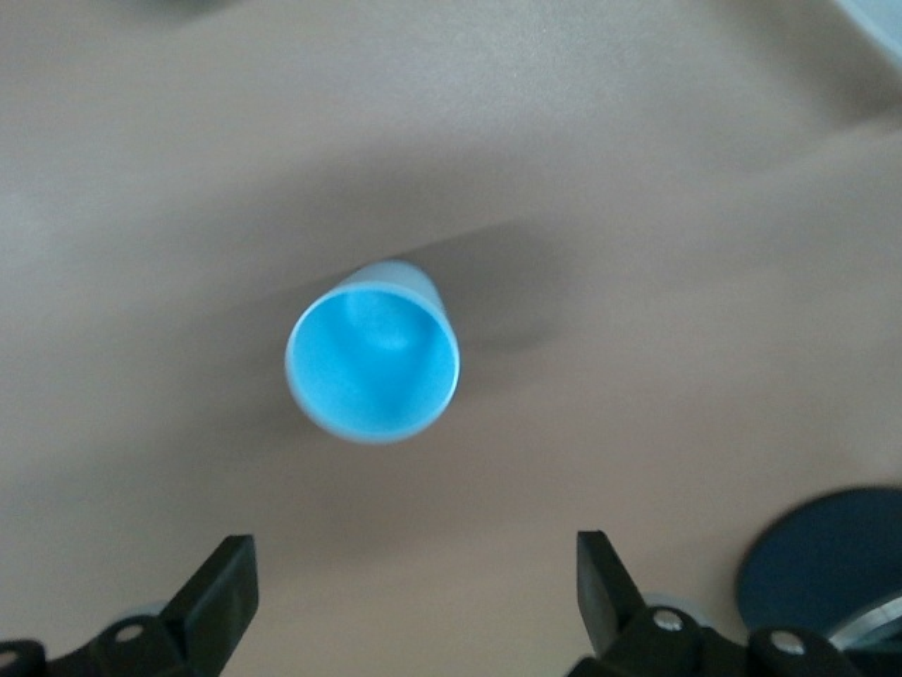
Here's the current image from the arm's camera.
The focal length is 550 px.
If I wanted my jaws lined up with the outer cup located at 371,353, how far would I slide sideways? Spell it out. left: four centimetres
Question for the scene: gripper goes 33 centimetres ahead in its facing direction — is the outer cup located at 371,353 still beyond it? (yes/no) no
